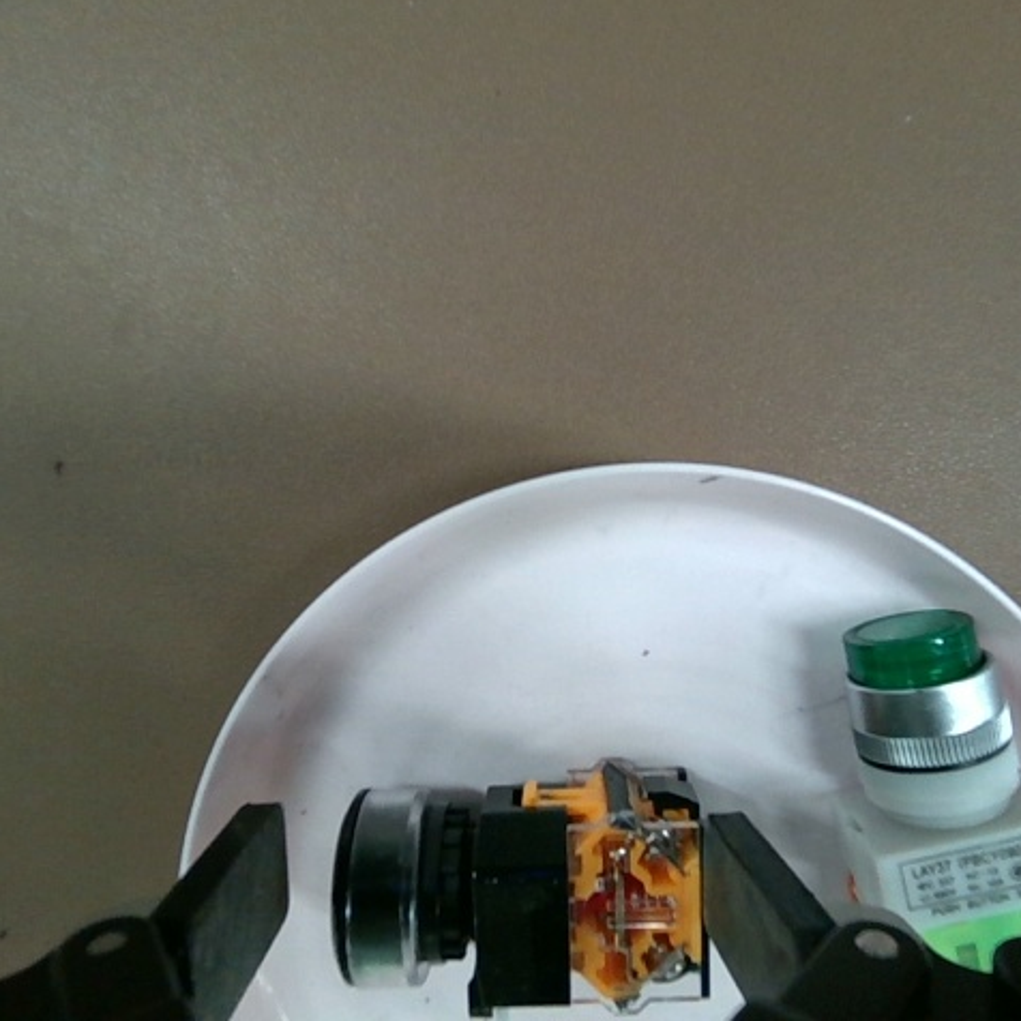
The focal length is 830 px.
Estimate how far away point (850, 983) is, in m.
0.097
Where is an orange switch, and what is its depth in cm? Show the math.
Location: (550, 893)
Edges: (332, 900), (701, 881)
Size in the image = sqrt((701 - 332)**2 + (900 - 881)**2) = 369 px
True size ~ 6.3 cm
Depth = focal length * true size / size in the image = 830 * 6.3 / 369 = 14.2 cm
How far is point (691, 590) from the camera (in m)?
0.169
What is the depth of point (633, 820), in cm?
14.7
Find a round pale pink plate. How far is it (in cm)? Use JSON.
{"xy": [567, 612], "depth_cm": 17.1}
